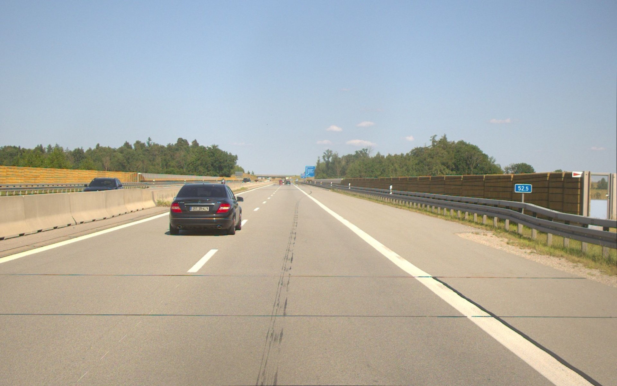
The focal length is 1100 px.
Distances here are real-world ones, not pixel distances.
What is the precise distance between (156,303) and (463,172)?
44701 mm

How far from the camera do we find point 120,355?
937 centimetres

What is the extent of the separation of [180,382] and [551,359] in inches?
127

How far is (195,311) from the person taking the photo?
1237 centimetres

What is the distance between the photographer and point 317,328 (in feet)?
36.3

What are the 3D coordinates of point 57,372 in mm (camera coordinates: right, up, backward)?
(-1929, -1413, -8537)

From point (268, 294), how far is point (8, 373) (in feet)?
19.9

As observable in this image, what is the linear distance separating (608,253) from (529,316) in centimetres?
1099

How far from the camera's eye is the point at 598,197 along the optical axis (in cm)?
3163

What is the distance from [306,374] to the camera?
847 centimetres

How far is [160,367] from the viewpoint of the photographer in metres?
8.66

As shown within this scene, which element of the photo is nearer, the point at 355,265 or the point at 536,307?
the point at 536,307

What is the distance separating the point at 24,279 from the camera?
15.9 metres

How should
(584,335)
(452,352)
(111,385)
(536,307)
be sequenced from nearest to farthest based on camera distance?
1. (111,385)
2. (452,352)
3. (584,335)
4. (536,307)

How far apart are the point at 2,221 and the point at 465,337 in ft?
56.4

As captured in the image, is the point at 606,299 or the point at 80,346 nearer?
the point at 80,346

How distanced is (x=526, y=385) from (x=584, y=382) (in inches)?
18.5

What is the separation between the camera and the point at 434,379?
27.2ft

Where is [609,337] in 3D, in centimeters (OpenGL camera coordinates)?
(294, -143, -1067)

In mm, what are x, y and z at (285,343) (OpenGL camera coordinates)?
(-187, -1399, -10039)

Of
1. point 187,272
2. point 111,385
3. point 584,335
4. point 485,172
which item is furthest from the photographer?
point 485,172

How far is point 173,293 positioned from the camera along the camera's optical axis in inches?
557

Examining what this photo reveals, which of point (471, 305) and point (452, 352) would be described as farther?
point (471, 305)
